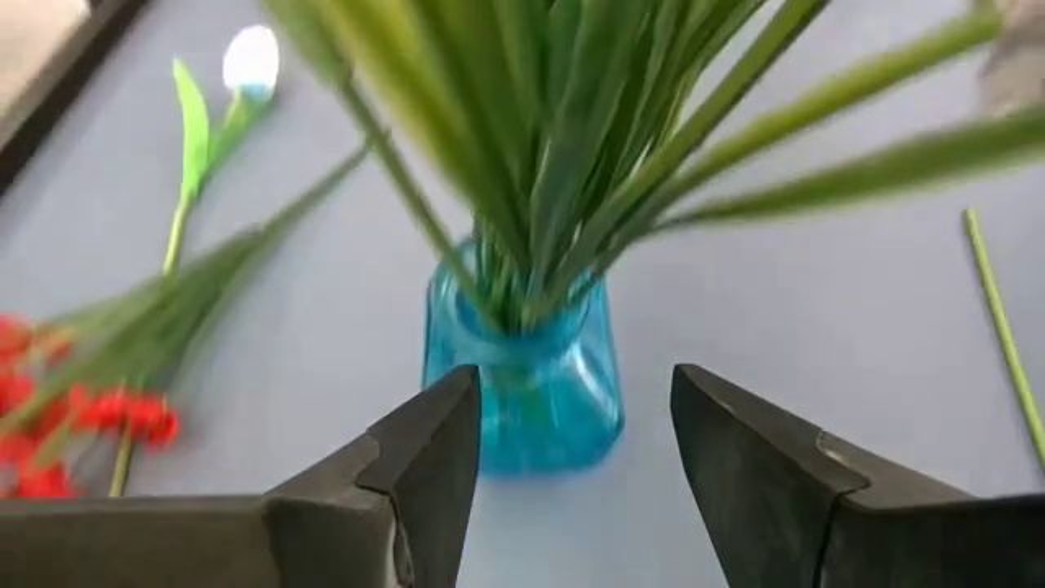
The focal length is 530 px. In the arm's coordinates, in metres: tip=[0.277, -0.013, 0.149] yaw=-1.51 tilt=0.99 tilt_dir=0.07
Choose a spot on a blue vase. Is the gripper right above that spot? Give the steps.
Blue vase: pixel (552, 409)
Where the gripper would land: (557, 546)
Gap right in the image ≈ -0.004 m
Gap up in the image ≈ 0.024 m
Image right, in the arm's axes = (cos(yaw), sin(yaw)) = (cos(-1.51), sin(-1.51)) = (0.061, -0.998)
Image up, in the arm's axes = (-sin(yaw), cos(yaw)) = (0.998, 0.061)
Move = gap right × image right + gap up × image up = -0.004 × (0.061, -0.998) + 0.024 × (0.998, 0.061) = (0.024, 0.005) m
Goal = tip + move = (0.277, -0.013) + (0.024, 0.005) = (0.301, -0.008) m
Length of the move = √(0.024² + 0.005²) = 0.025 m
Lined up (within 0.02 m)? 0.025 ≥ 0.02, so no
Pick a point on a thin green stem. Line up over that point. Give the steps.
Thin green stem: pixel (1018, 374)
Where the gripper would land: (557, 546)
Gap right in the image ≈ 0.231 m
Gap up in the image ≈ 0.075 m
Image right, in the arm's axes = (cos(yaw), sin(yaw)) = (cos(-1.51), sin(-1.51)) = (0.061, -0.998)
Image up, in the arm's axes = (-sin(yaw), cos(yaw)) = (0.998, 0.061)
Move = gap right × image right + gap up × image up = 0.231 × (0.061, -0.998) + 0.075 × (0.998, 0.061) = (0.089, -0.226) m
Goal = tip + move = (0.277, -0.013) + (0.089, -0.226) = (0.366, -0.239) m
Length of the move = √(0.089² + (-0.226)²) = 0.243 m
Lined up already (within 0.02 m)? 0.243 ≥ 0.02, so no
